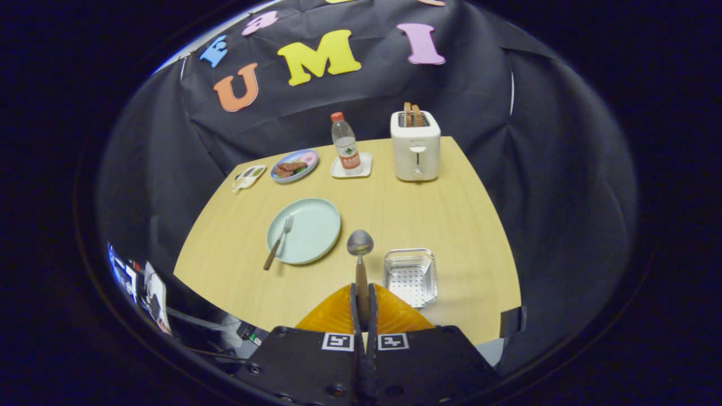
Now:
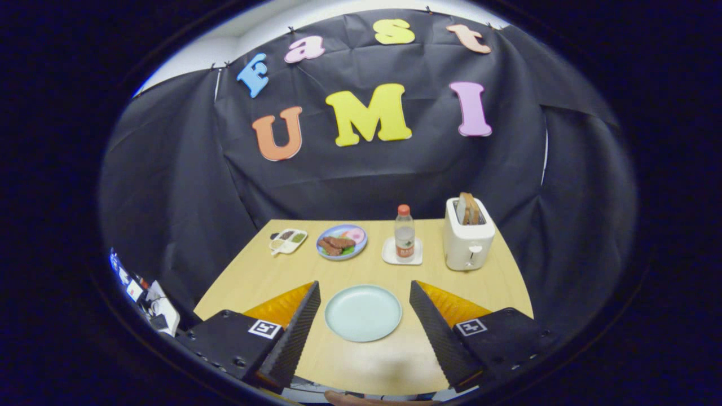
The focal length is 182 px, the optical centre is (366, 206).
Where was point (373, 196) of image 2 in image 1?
[328, 125]
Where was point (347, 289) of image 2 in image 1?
[291, 205]
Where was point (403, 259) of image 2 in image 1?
[350, 171]
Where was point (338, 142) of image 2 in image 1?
[291, 82]
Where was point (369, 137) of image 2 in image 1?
[319, 74]
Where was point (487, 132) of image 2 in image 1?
[440, 61]
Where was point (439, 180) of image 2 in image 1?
[393, 103]
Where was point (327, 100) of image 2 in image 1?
[279, 52]
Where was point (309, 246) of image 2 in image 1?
[265, 176]
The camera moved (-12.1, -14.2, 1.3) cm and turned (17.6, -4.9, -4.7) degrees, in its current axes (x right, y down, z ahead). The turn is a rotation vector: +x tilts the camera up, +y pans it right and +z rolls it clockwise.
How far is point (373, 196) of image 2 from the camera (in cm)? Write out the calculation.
Match in image 1: (328, 125)
Lens distortion: too large to triangulate
Estimated depth ≈ 88.7 cm
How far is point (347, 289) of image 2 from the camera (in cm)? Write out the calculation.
Match in image 1: (291, 205)
Lens distortion: too large to triangulate
Estimated depth ≈ 46.7 cm
